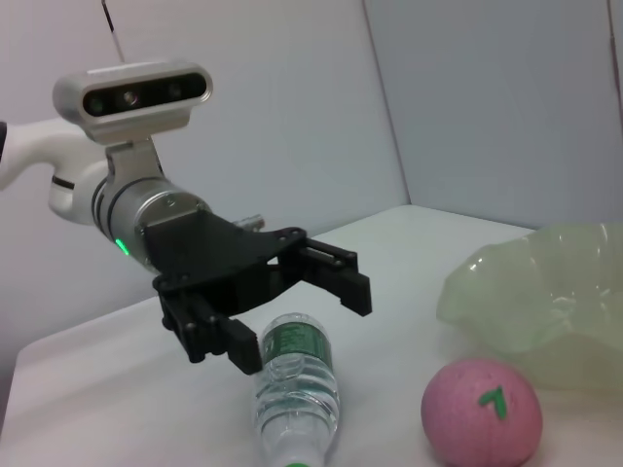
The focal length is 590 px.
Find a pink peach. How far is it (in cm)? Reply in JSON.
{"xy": [481, 409], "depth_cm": 32.4}
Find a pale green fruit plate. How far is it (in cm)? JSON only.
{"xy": [545, 301], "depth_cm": 50.1}
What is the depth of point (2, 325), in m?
0.798
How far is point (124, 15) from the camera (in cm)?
77.9
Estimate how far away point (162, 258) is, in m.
0.322
